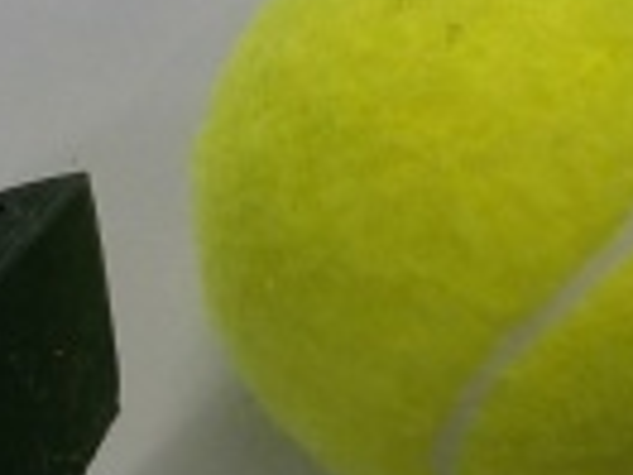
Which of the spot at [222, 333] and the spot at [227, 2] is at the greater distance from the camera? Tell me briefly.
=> The spot at [227, 2] is more distant.
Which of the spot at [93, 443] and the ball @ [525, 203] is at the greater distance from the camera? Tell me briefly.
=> The spot at [93, 443] is more distant.
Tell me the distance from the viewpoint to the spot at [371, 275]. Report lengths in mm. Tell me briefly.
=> Roughly 83 mm.
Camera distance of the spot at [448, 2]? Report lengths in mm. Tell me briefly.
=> Somewhere near 84 mm.
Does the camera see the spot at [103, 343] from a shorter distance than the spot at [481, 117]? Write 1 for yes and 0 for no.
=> 0
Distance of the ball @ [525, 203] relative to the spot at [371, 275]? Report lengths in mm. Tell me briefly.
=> I'd say 13 mm.
